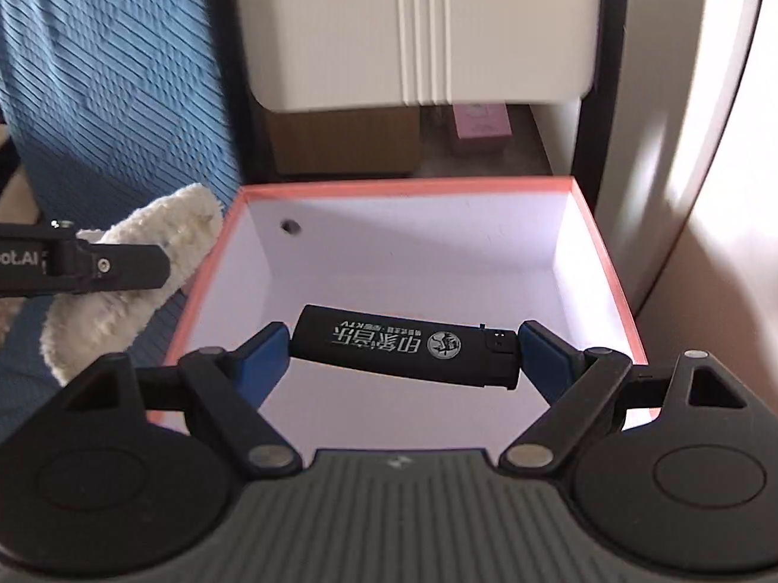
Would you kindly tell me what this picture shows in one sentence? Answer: A black gripper holds a black item with white printed writing above an open white container with a reddish rim, with a blue textured fabric and a fluffy cream-colored piece to the left.
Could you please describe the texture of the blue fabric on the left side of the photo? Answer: The blue fabric has a raised, woven-looking pattern of short lines running in different diagonal directions.
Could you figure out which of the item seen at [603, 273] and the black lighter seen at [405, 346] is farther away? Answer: The item seen at [603, 273].
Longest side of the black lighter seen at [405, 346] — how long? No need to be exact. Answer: 0.06 meters.
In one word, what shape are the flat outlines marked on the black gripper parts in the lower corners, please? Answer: Oval
